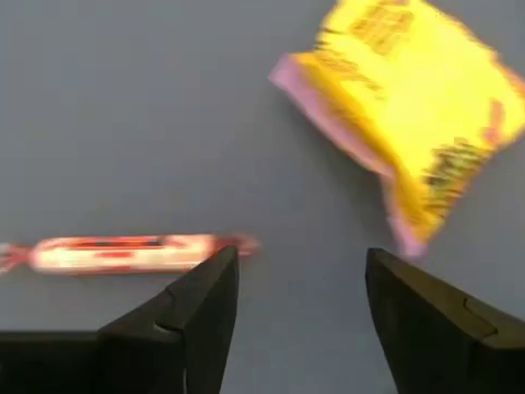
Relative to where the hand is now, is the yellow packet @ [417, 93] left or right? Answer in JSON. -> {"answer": "right"}
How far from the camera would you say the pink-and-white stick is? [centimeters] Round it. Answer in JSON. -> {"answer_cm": 12}
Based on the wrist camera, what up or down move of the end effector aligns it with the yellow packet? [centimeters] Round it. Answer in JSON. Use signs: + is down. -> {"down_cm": -5}
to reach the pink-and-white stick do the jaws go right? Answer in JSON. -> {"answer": false}
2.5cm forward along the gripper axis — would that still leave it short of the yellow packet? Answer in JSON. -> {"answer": false}
